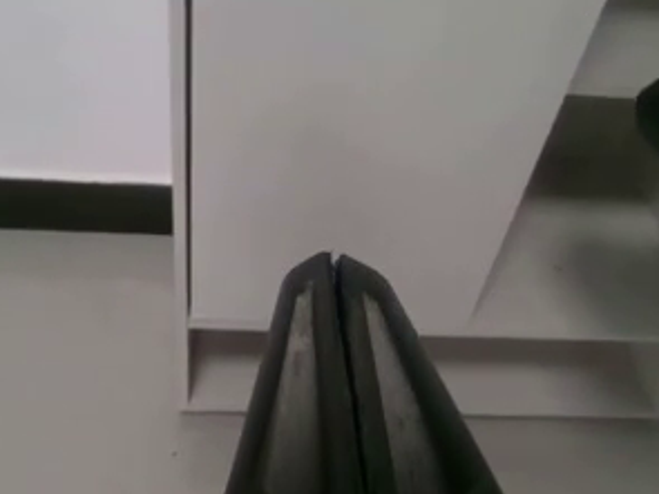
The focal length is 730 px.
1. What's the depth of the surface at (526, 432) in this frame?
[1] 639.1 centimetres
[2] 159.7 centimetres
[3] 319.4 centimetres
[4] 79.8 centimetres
4
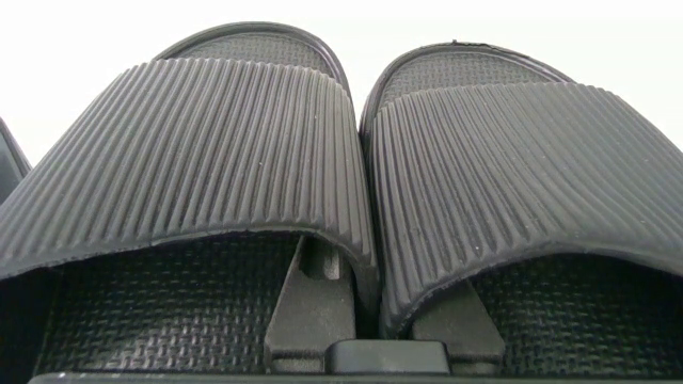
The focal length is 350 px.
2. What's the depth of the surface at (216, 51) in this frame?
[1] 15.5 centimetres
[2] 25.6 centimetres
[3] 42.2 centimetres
1
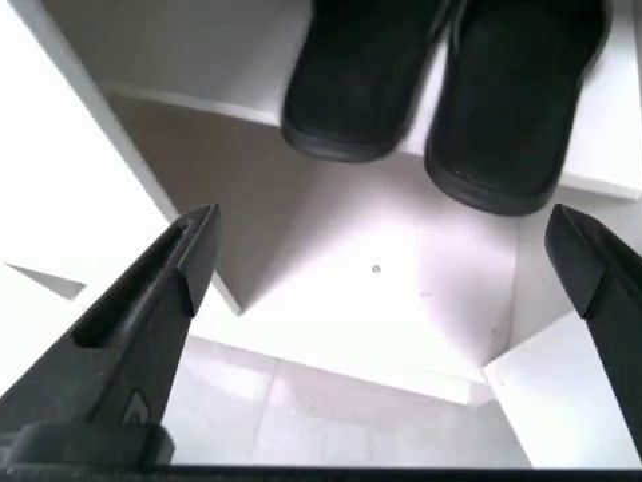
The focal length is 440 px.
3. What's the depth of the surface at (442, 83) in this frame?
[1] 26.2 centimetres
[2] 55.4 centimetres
1
